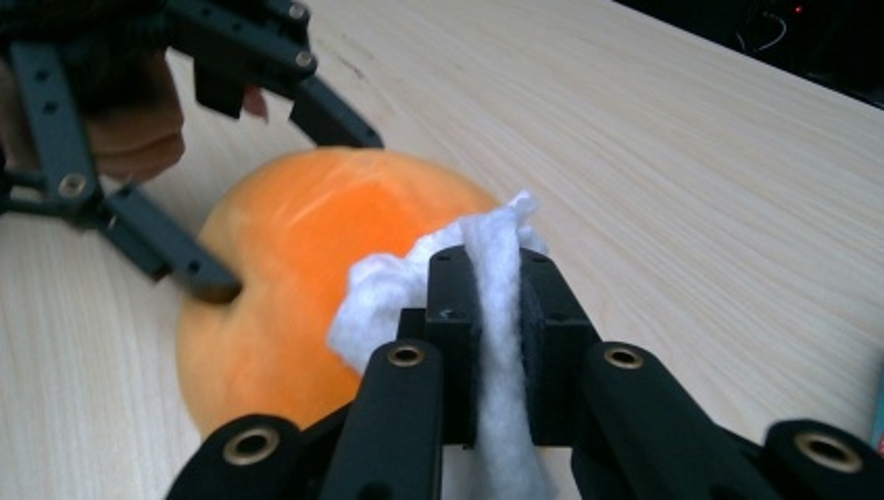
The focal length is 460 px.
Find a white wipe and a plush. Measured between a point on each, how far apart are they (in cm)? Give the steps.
White wipe: at (505, 473), depth ≈ 7.3 cm
Plush: at (336, 205), depth ≈ 11.2 cm
Gap in the image plane ≈ 6.0 cm
Depth gap = 11.2 − 7.3 = 3.9 cm
Total distance = √(gap in the image plane² + depth gap²) = √(6.0² + 3.9²) = 7.2 cm
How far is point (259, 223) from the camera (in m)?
0.127
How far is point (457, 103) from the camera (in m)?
0.353
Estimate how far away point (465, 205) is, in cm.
12.7
